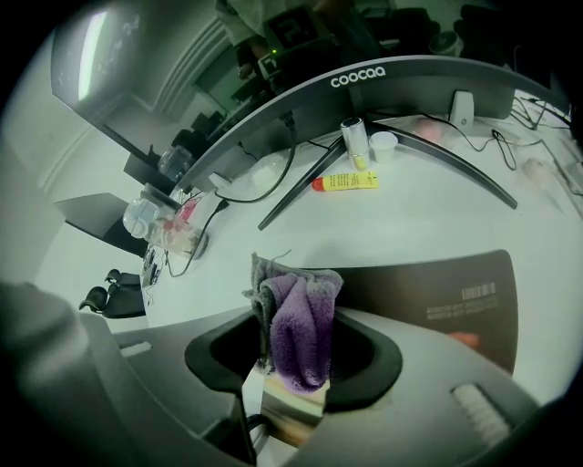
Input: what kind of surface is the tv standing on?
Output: a white tabletop
Input: Give the depth of the spot at pixel [231, 216] relative to the camera. In cm, please. Reply in plain English.
Output: In camera coordinates, the spot at pixel [231, 216] has a depth of 27.8 cm.
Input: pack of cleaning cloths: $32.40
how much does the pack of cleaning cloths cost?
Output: the pack of cleaning cloths costs $32.40.
Input: What is the depth value of the yellow tube at pixel [346, 181]? In cm, please. Reply in plain English.
Output: The depth of the yellow tube at pixel [346, 181] is 15.0 cm.
Input: Please tell me the depth of the spot at pixel [286, 155] as seen from the camera. In cm, please. Reply in plain English.
Output: In camera coordinates, the spot at pixel [286, 155] has a depth of 23.0 cm.
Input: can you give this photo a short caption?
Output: robot gripper holding a cloth over a desk
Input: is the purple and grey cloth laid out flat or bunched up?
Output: it's bunched up between the gripper's jaws.
